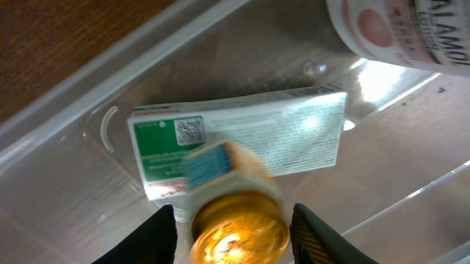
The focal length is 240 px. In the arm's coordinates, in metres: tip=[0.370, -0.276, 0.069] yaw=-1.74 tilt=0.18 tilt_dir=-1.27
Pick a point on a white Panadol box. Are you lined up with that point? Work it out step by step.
White Panadol box: at (284, 123)
Going straight down, the gripper lands at: (233, 217)
Offset right in the picture ~ 0.036 m
Offset up in the picture ~ 0.022 m
Picture right, in the arm's axes = (cos(yaw), sin(yaw)) = (cos(-1.74), sin(-1.74)) = (-0.168, -0.986)
Picture up, in the arm's axes = (-sin(yaw), cos(yaw)) = (0.986, -0.168)
Move = offset right * picture right + offset up * picture up = 0.036 * (-0.168, -0.986) + 0.022 * (0.986, -0.168) = (0.016, -0.039) m
Target = tip + move = (0.370, -0.276) + (0.016, -0.039) = (0.386, -0.315) m
Distance to move = sqrt(0.016**2 + (-0.039)**2) = 0.042 m
Lined up (within 0.02 m)? 0.042 >= 0.02, so no
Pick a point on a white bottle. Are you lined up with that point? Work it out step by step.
White bottle: at (410, 33)
Going straight down, the gripper lands at: (233, 217)
Offset right in the picture ~ 0.072 m
Offset up in the picture ~ 0.069 m
Picture right, in the arm's axes = (cos(yaw), sin(yaw)) = (cos(-1.74), sin(-1.74)) = (-0.168, -0.986)
Picture up, in the arm's axes = (-sin(yaw), cos(yaw)) = (0.986, -0.168)
Move = offset right * picture right + offset up * picture up = 0.072 * (-0.168, -0.986) + 0.069 * (0.986, -0.168) = (0.056, -0.083) m
Target = tip + move = (0.370, -0.276) + (0.056, -0.083) = (0.426, -0.359) m
Distance to move = sqrt(0.056**2 + (-0.083)**2) = 0.100 m
Lined up (within 0.02 m)? 0.100 >= 0.02, so no
